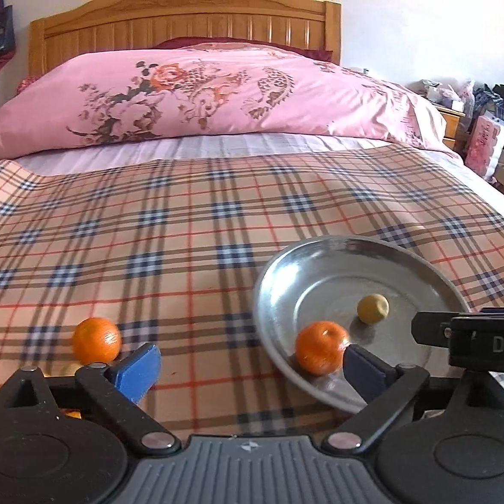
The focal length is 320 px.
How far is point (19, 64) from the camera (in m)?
1.30
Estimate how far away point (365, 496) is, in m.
0.04
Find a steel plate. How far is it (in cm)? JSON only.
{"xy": [433, 274], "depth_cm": 30.3}
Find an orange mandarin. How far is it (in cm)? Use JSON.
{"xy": [322, 348], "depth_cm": 22.4}
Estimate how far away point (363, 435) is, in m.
0.06
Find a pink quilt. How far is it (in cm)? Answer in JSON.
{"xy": [202, 89], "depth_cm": 69.4}
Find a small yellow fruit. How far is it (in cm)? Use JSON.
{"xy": [373, 308], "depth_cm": 27.2}
